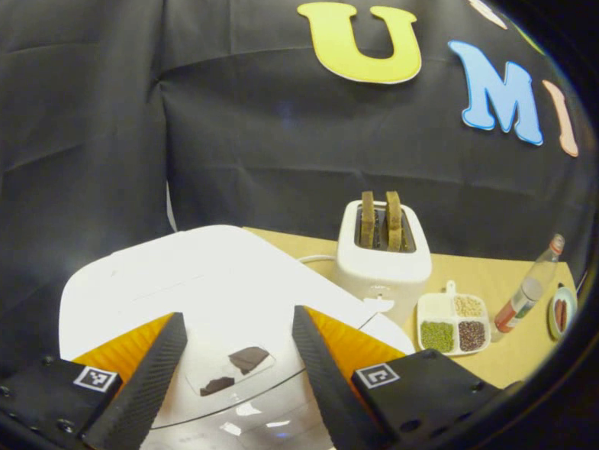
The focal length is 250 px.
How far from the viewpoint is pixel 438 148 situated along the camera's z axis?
387 millimetres

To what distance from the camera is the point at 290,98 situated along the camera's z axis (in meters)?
0.41

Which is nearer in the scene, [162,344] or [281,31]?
[162,344]

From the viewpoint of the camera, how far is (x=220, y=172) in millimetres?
518

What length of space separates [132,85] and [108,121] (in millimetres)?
120

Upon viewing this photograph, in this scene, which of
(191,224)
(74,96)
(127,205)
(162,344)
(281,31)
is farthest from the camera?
(191,224)

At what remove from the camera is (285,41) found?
35.1 cm

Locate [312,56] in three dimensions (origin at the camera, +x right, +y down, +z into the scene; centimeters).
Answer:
(5.1, -35.3, 35.9)

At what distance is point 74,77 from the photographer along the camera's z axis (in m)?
0.22

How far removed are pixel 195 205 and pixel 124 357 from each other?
1.813ft

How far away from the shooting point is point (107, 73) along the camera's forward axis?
28.7 centimetres

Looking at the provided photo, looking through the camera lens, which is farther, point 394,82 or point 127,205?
point 127,205

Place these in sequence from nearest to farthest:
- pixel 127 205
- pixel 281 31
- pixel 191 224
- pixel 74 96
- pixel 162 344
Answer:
1. pixel 162 344
2. pixel 74 96
3. pixel 281 31
4. pixel 127 205
5. pixel 191 224

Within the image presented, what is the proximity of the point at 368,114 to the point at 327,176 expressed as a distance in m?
0.16

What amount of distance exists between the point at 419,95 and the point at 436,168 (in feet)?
0.51

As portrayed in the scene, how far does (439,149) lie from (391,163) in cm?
10.7

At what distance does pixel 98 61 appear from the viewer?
251mm

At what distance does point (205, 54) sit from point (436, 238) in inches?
27.46

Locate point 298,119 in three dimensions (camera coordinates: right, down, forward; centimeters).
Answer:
(0.8, -22.6, 42.8)

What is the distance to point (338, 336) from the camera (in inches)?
4.65

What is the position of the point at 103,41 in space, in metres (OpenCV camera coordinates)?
(-0.370, -0.442, 0.235)

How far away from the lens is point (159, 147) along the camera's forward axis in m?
0.49

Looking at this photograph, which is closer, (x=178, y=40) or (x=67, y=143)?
(x=67, y=143)
